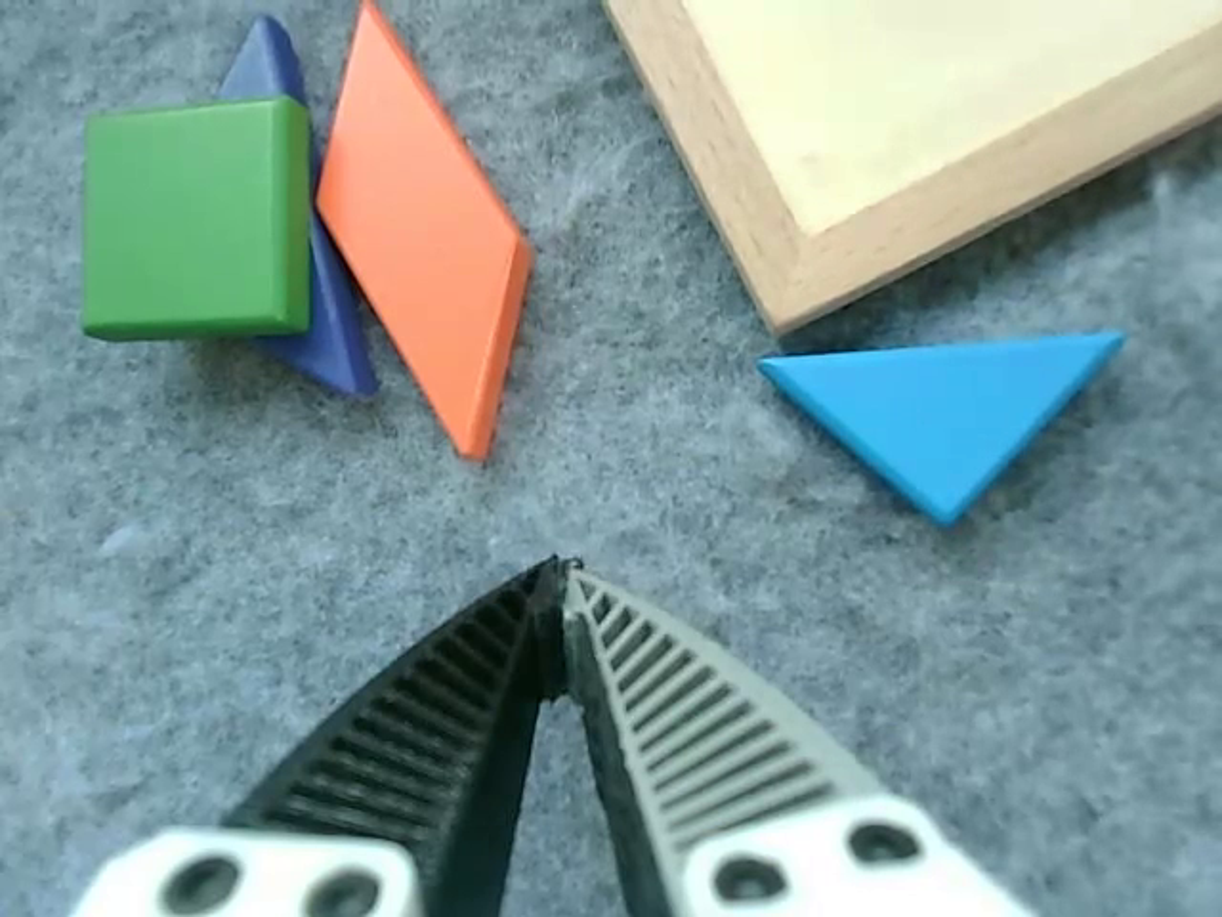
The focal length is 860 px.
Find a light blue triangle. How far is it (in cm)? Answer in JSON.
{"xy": [946, 411], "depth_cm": 11.3}
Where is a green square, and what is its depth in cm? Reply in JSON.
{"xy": [195, 216], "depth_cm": 12.8}
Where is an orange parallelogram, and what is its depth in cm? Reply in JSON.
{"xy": [424, 224], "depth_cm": 12.9}
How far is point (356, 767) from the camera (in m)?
0.09
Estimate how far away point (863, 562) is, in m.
0.12
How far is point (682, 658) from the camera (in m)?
0.10
